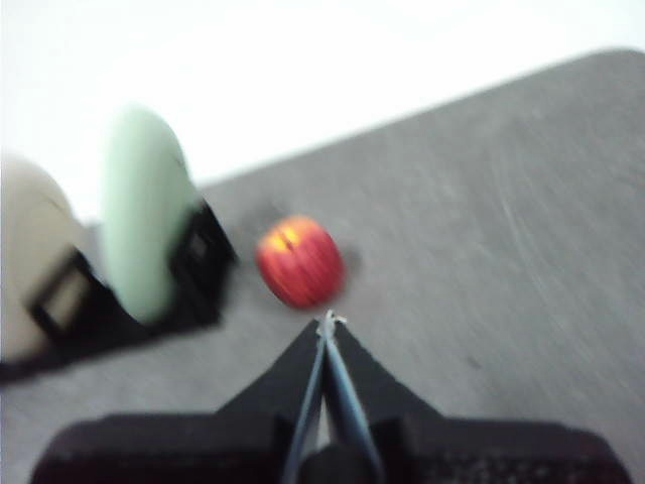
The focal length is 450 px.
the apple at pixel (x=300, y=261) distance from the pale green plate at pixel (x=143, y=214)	13.3 cm
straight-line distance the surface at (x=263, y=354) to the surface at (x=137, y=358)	14.2 cm
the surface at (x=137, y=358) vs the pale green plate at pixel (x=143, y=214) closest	The pale green plate at pixel (x=143, y=214)
